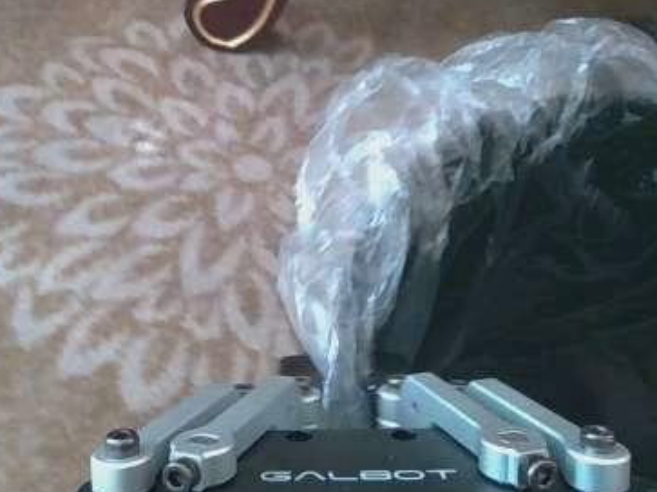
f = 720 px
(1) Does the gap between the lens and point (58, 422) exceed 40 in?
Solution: No
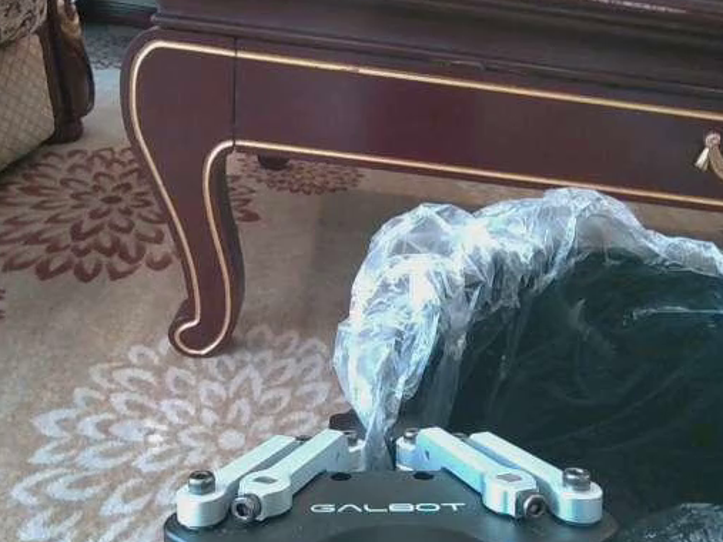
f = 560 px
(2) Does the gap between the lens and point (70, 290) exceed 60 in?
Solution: No
